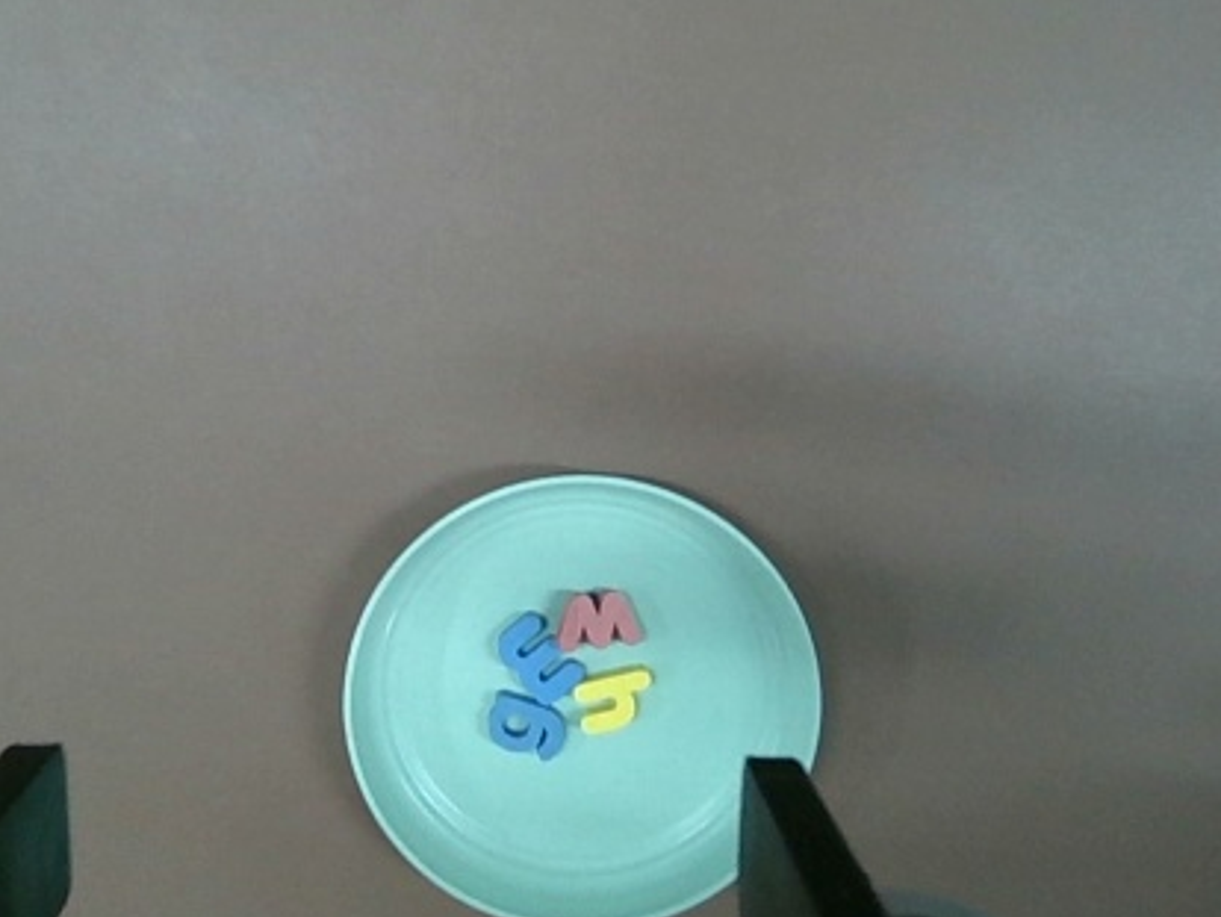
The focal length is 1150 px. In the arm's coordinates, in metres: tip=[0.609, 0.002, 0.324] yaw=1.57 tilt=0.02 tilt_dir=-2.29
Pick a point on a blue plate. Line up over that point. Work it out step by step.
Blue plate: at (597, 838)
Going straight down, the gripper lands at: (466, 467)
Gap right in the image ≈ 0.055 m
Gap up in the image ≈ -0.166 m
Image right, in the arm's axes = (cos(yaw), sin(yaw)) = (cos(1.57), sin(1.57)) = (0.001, 1.000)
Image up, in the arm's axes = (-sin(yaw), cos(yaw)) = (-1.000, 0.001)
Move = gap right * image right + gap up * image up = 0.055 * (0.001, 1.000) + (-0.166) * (-1.000, 0.001) = (0.166, 0.055) m
New position = tip + move = (0.609, 0.002) + (0.166, 0.055) = (0.775, 0.057) m
Length of the move = sqrt(0.166^2 + 0.055^2) = 0.175 m
Lined up to begin with (within 0.02 m)? 0.175 >= 0.02, so no
